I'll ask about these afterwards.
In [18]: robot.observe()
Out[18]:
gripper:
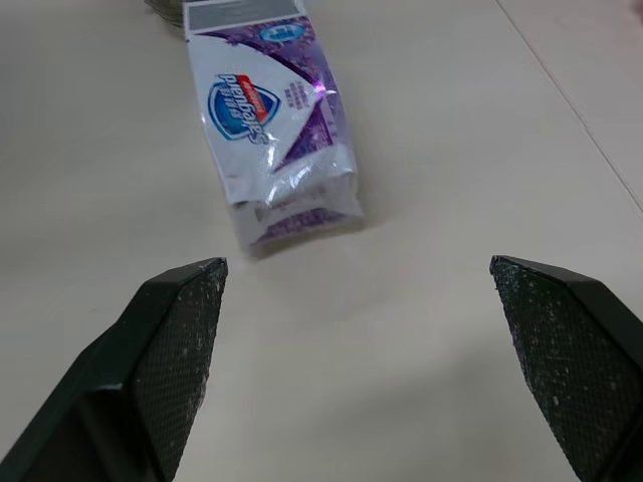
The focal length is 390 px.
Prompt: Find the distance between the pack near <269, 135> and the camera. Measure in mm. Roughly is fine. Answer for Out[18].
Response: 157

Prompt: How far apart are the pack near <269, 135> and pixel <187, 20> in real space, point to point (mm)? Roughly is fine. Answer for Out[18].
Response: 83

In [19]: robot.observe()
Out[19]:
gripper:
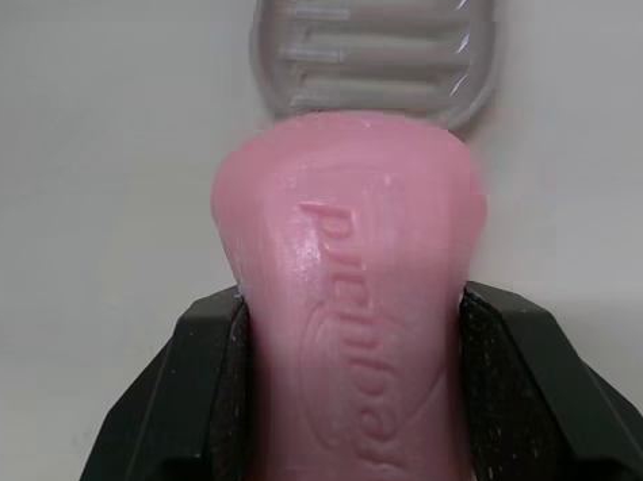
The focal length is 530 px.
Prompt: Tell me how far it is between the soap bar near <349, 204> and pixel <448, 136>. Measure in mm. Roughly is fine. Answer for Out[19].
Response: 33

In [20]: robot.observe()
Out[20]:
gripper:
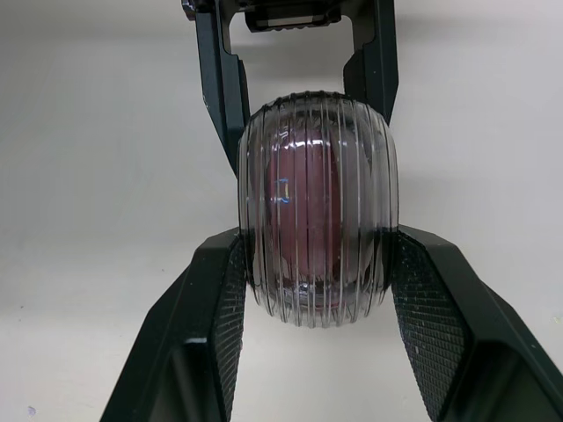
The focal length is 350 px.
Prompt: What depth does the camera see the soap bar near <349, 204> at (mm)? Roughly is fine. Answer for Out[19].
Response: 82

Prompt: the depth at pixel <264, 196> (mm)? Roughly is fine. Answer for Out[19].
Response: 85

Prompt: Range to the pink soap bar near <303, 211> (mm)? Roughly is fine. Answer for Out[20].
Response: 81

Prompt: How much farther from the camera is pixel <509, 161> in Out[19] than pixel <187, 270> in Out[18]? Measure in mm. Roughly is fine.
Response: 21

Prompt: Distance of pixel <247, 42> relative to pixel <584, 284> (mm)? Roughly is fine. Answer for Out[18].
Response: 166

